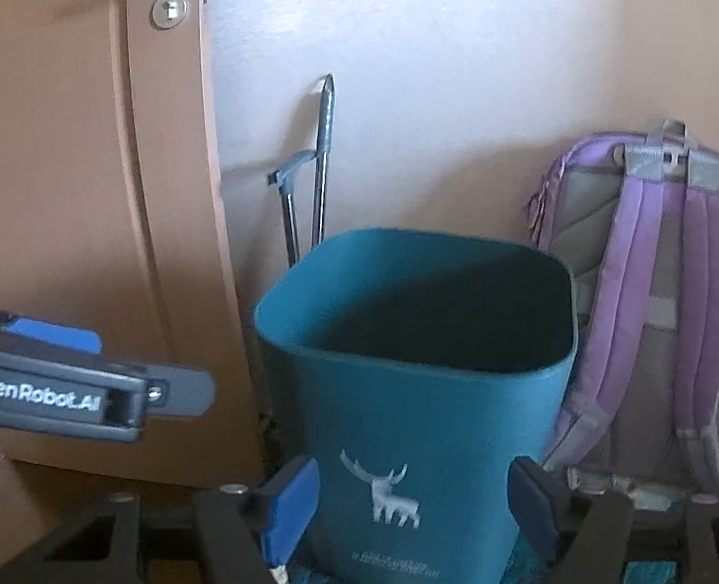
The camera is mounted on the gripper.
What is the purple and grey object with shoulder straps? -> A backpack
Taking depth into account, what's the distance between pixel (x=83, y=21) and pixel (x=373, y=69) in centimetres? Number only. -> 45.9
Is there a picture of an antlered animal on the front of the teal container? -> Yes
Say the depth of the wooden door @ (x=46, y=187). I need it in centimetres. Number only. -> 76.6
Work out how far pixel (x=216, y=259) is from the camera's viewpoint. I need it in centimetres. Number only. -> 79.2
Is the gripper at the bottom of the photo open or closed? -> Open
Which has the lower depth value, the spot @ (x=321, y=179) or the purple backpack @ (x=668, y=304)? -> purple backpack
